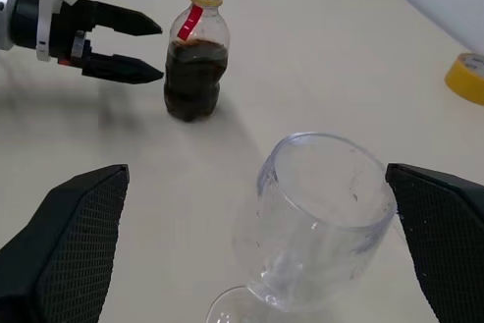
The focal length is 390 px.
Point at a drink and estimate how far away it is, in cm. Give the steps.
Position in the image: (196, 63)
Edges: (166, 75), (218, 84)
Size in the image = √((218 − 166)² + (84 − 75)²) = 53 px
True size ≈ 5.4 cm
Depth = focal length × true size ÷ size in the image = 390 × 5.4 ÷ 53 = 39.7 cm
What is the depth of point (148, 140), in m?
0.394
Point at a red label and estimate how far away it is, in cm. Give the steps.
Position in the image: (196, 11)
Edges: (181, 38), (198, 7)
Size in the image = √((198 − 181)² + (38 − 7)²) = 35 px
True size ≈ 3.2 cm
Depth = focal length × true size ÷ size in the image = 390 × 3.2 ÷ 35 = 35.7 cm
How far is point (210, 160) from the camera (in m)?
0.389
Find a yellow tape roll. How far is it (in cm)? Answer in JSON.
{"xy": [477, 78], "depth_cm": 56.8}
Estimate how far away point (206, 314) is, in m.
0.276
